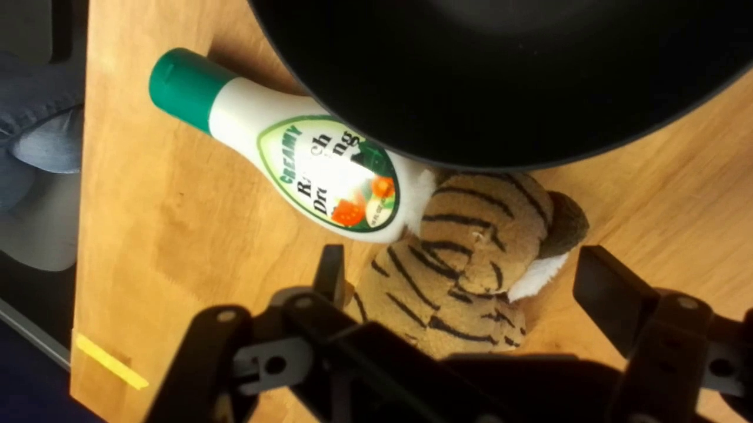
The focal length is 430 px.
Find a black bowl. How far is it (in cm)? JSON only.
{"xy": [503, 84], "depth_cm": 17.4}
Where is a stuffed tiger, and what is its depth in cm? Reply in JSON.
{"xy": [443, 284], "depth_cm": 16.9}
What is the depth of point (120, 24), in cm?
25.4
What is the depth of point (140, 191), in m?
0.31
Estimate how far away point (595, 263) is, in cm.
14.6
